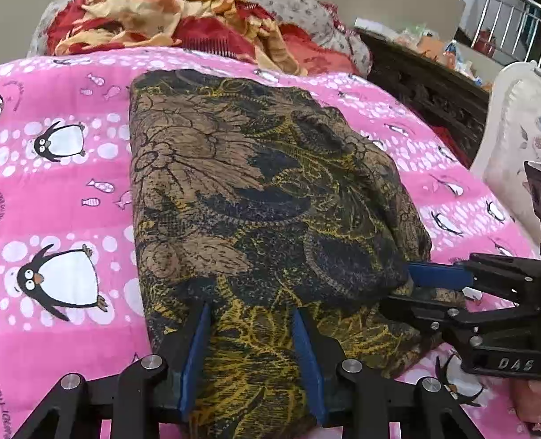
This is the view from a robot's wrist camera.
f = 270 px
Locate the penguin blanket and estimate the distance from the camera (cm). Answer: column 29, row 207, 14cm
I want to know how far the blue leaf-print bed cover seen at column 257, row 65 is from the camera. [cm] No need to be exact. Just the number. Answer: not found
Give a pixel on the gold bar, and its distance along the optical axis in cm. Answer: no gold bar visible
